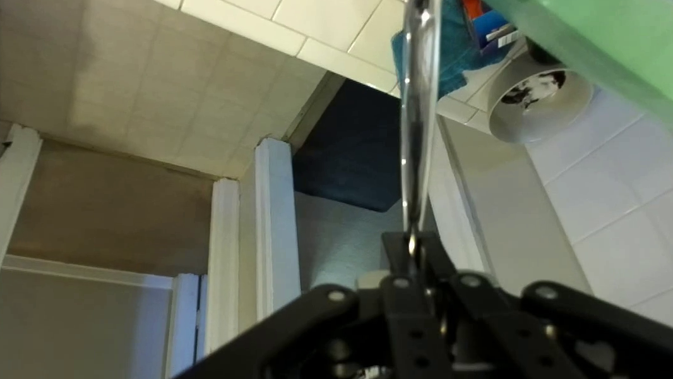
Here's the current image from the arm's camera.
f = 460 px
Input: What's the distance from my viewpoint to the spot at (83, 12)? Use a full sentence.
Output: In this image, the depth of the spot at (83, 12) is roughly 1.59m.
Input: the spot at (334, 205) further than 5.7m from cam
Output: no
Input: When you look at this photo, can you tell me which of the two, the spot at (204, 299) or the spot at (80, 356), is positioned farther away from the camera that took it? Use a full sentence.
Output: From the camera's viewpoint, the farther of the spot at (204, 299) and the spot at (80, 356) is the spot at (204, 299).
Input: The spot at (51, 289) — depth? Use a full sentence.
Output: The distance between the camera and the spot at (51, 289) comes out to 2.70m.
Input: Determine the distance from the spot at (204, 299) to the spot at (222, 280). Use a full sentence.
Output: As the crow flies, the spot at (204, 299) to the spot at (222, 280) is 1.14m.
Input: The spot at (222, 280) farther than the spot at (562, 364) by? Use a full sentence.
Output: The extra depth of the spot at (222, 280) over the spot at (562, 364) is 2.04m.
